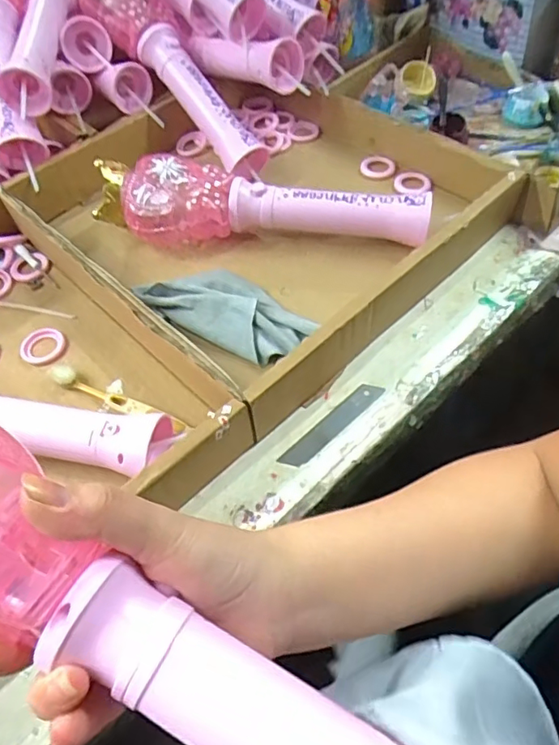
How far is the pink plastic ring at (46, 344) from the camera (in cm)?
47.6
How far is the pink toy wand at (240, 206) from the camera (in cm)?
52.4
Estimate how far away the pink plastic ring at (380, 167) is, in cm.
59.5
